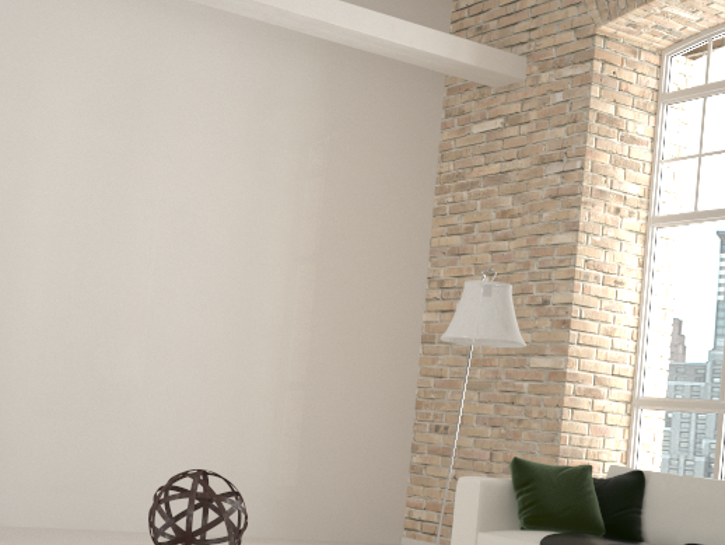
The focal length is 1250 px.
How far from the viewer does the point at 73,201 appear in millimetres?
8194

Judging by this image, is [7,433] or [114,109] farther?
[114,109]

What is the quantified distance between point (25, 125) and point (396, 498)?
402 cm

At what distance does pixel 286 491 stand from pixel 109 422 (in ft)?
5.01

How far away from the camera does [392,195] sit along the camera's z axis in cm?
980

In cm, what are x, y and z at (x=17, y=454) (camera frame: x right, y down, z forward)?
(-224, 118, 786)

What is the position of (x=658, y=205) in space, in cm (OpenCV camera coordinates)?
(205, -46, 916)

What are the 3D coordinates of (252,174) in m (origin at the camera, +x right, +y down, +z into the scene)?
(-0.80, -0.71, 9.05)

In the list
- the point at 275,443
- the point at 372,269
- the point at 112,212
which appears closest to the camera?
the point at 112,212

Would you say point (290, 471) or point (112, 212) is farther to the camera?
point (290, 471)

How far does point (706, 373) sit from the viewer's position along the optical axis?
860 centimetres

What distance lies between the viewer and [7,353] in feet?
25.8

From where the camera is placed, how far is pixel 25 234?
798cm

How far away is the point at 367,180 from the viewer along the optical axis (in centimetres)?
966

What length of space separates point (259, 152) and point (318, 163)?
517mm

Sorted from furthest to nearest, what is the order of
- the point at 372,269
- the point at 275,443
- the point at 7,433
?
the point at 372,269 → the point at 275,443 → the point at 7,433

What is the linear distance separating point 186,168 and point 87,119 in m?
0.81

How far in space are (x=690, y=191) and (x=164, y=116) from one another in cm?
364

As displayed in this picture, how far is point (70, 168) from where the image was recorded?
323 inches

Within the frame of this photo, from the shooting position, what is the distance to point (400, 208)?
984 centimetres

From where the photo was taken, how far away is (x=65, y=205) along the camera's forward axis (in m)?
8.16

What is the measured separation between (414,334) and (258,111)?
215cm

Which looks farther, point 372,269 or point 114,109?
point 372,269
